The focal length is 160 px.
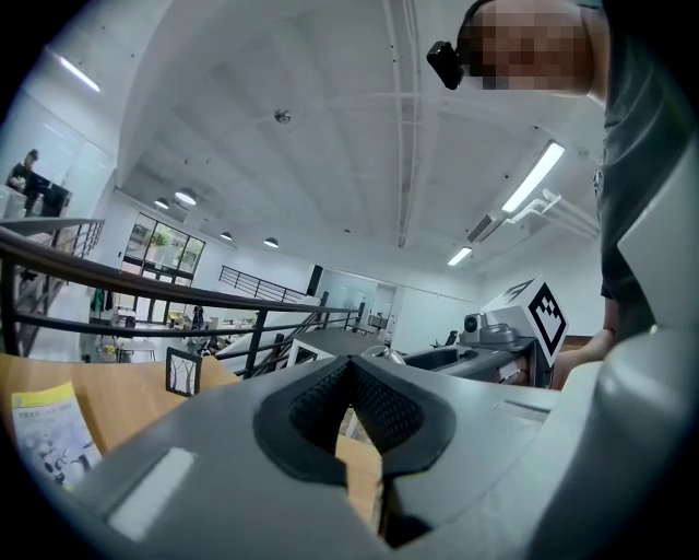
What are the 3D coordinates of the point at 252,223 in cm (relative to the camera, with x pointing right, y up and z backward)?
(-405.5, 224.0, -616.8)

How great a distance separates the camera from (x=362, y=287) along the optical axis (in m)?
5.38

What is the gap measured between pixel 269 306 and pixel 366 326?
4398mm

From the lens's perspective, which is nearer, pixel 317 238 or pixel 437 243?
pixel 437 243

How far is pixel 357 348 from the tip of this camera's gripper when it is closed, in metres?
1.74

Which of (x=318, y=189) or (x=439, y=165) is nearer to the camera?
(x=439, y=165)

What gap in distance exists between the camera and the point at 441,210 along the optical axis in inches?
119.56

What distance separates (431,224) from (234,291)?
23.629ft

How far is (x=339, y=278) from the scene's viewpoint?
5554mm

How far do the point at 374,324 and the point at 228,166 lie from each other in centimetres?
608.7

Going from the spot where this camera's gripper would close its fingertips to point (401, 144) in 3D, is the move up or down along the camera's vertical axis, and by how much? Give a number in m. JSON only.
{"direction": "up", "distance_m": 1.870}

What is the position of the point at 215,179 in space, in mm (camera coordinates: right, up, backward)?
(-3920, 2848, -3621)

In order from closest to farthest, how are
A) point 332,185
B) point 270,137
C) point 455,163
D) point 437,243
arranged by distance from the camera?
point 455,163 < point 270,137 < point 332,185 < point 437,243

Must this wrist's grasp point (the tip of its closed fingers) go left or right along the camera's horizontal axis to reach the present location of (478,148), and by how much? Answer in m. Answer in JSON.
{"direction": "right", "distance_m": 1.683}

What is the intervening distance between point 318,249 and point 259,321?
4716 millimetres

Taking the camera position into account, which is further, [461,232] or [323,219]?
[323,219]

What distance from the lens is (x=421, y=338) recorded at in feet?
15.19

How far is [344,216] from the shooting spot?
4.63 metres

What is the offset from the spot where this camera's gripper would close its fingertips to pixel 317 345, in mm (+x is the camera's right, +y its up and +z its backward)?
(-299, -561, -1299)

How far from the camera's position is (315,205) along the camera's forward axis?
4.43 m

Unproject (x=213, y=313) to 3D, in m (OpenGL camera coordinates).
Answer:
(-5.909, -1.583, -5.891)

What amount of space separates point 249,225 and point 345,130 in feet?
19.72

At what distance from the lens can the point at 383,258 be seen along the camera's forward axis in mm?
5239

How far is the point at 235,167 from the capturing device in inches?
124.17

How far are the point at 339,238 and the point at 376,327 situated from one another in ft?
10.55

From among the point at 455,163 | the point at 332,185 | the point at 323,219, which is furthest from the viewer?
the point at 323,219

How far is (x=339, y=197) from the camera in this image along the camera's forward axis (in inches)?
150.32
